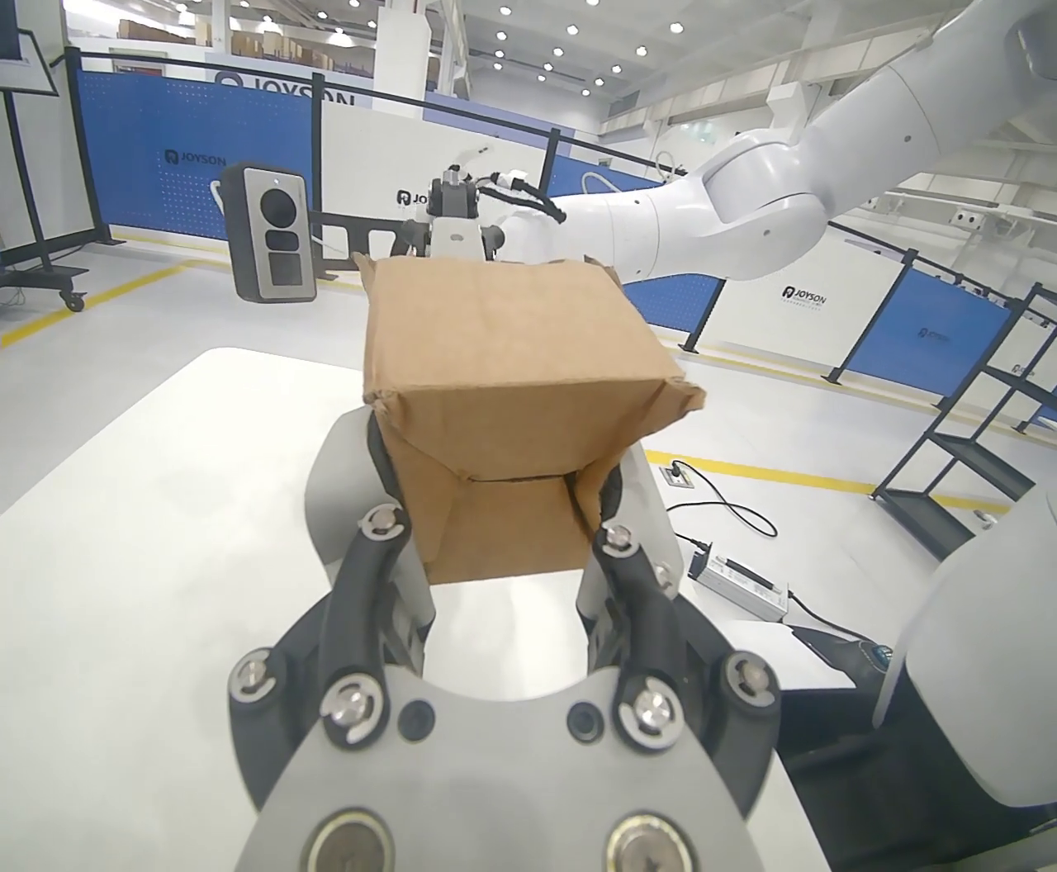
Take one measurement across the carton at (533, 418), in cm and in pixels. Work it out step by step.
Actual size ≈ 9.6 cm
Edges: (531, 265), (537, 572)
Apparent size = √((537 − 531)² + (572 − 265)²) = 307 px
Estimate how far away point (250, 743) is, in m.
0.06
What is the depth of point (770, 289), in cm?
303.9
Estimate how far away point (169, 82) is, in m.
2.09
